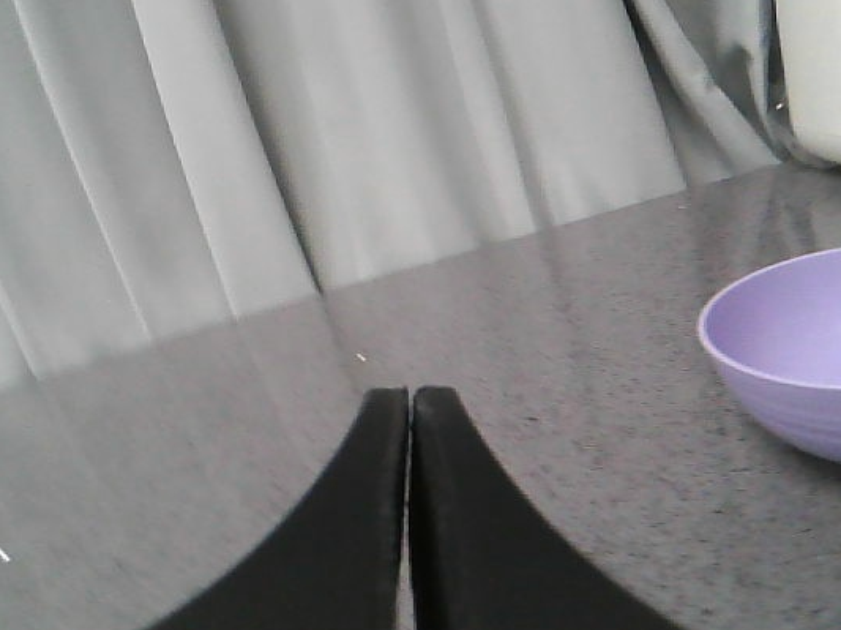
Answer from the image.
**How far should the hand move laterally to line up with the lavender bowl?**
Right: 0.187 m.

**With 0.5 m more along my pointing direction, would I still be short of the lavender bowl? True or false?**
False.

